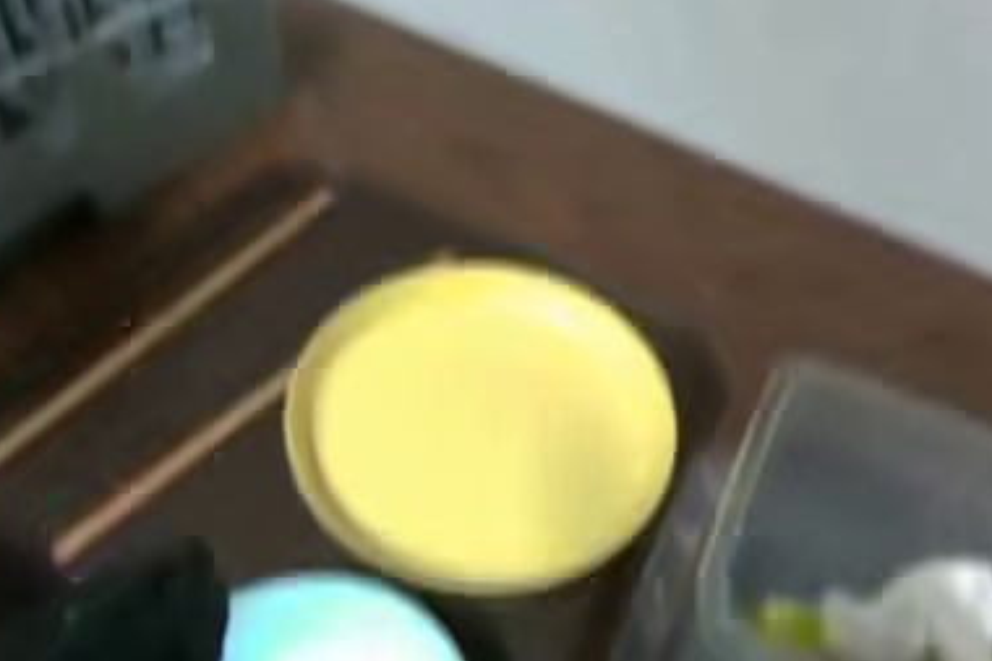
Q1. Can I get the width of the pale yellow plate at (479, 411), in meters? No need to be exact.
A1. Something like 0.18 meters.

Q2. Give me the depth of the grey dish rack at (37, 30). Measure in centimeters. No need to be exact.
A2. Estimated at 55 centimeters.

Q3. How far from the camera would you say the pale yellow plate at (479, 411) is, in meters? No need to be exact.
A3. Roughly 0.43 meters.

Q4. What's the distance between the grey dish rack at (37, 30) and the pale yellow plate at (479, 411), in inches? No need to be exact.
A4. Looks like 16 inches.

